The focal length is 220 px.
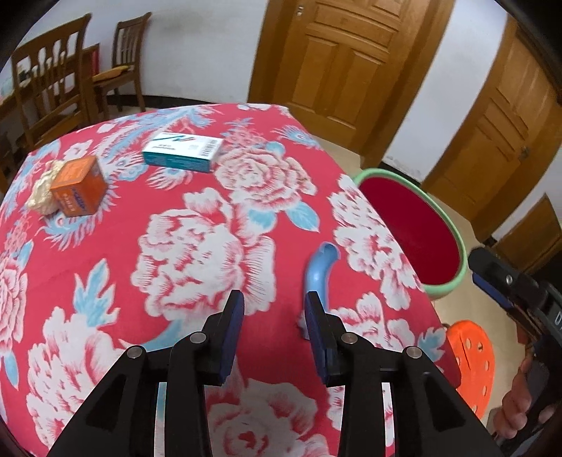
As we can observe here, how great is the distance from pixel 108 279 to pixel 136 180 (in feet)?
0.39

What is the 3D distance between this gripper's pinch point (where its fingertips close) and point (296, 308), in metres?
0.04

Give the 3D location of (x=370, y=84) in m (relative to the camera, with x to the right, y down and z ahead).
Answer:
(0.625, -1.033, 1.054)

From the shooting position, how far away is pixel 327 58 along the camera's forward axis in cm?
101.1

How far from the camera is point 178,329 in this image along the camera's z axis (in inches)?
5.17

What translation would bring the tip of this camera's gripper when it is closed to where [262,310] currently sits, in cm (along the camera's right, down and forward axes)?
(-0.9, 1.6, 2.4)

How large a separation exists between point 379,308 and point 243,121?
330 millimetres

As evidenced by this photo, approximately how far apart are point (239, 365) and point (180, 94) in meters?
1.82

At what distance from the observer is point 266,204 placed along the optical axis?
215 millimetres

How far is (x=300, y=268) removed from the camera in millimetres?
181

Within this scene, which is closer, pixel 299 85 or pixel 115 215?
pixel 115 215

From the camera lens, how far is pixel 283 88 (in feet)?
4.18

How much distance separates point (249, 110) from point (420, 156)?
1303 mm

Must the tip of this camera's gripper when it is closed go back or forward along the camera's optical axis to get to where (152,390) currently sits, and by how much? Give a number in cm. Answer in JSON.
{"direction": "back", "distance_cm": 7.4}

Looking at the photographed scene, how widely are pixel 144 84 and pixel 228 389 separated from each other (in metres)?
2.08

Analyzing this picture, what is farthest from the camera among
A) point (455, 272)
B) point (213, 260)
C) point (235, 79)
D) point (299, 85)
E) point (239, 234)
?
point (299, 85)

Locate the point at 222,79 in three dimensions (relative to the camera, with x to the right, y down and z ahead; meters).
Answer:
(-0.362, -1.098, 1.148)

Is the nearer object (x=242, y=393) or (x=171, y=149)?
(x=242, y=393)

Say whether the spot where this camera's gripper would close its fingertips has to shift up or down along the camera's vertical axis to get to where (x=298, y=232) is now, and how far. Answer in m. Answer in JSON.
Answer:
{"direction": "up", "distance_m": 0.042}

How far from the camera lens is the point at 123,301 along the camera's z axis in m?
0.13

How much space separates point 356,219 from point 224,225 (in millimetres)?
143

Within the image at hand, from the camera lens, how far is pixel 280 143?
0.969 feet

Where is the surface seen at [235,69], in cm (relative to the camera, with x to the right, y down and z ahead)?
(-26.2, -111.7, 107.2)

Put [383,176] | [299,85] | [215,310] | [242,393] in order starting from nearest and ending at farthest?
[242,393], [215,310], [383,176], [299,85]

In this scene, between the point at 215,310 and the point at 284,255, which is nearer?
the point at 215,310

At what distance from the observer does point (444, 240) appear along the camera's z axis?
0.33m

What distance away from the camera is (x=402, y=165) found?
1.23m
